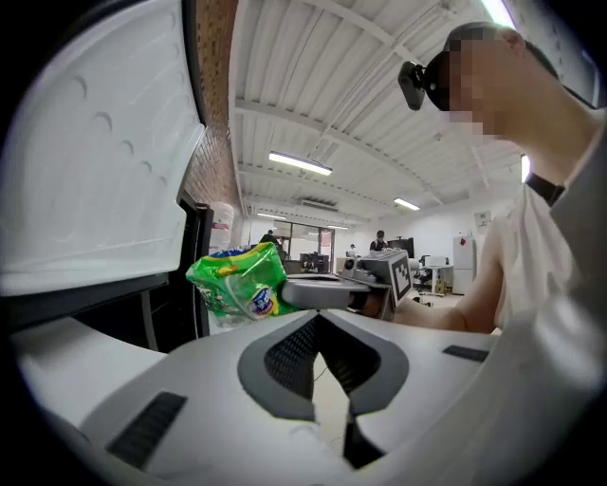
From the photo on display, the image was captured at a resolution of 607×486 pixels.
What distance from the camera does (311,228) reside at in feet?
14.906

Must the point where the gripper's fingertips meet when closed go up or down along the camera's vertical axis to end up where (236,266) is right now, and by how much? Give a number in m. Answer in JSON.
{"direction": "up", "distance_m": 0.030}

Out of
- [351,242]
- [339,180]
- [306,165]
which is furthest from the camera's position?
[351,242]

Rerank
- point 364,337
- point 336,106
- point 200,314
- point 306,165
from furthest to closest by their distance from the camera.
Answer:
point 306,165 > point 336,106 > point 200,314 > point 364,337

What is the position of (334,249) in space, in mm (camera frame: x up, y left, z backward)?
(-333, -674, -4516)

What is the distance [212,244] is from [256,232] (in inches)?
124.38

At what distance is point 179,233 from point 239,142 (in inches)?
114.70

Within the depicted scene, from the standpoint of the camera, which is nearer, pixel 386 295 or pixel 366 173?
pixel 386 295

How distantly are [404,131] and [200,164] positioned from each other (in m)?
2.917

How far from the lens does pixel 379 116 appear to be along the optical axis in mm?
1641

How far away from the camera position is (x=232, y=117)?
150.3 cm

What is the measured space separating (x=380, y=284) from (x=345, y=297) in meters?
0.049

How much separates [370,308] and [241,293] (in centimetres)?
14.6

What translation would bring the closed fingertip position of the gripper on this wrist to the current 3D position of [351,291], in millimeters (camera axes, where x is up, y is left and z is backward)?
(-4, -33, -37)

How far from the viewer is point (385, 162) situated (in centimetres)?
247.0

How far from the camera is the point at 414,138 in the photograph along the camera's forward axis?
1.882m

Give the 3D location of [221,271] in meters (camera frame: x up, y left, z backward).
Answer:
(-0.027, 0.077, -0.107)

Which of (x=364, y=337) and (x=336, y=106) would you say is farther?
(x=336, y=106)

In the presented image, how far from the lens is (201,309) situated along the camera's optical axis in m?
0.467

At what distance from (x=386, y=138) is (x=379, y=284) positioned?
289.9 centimetres

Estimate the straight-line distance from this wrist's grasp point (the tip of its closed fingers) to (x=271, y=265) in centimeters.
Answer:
5.6

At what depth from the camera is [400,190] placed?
140.91 inches

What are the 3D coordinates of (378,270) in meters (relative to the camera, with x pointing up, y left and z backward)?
(-0.040, -0.084, -0.172)

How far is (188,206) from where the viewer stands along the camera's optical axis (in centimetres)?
41.4

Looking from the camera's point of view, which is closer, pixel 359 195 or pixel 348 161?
pixel 348 161

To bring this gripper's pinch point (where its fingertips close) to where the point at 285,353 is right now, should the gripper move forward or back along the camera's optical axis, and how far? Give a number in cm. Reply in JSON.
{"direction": "back", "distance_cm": 4.4}

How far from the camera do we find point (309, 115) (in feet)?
5.857
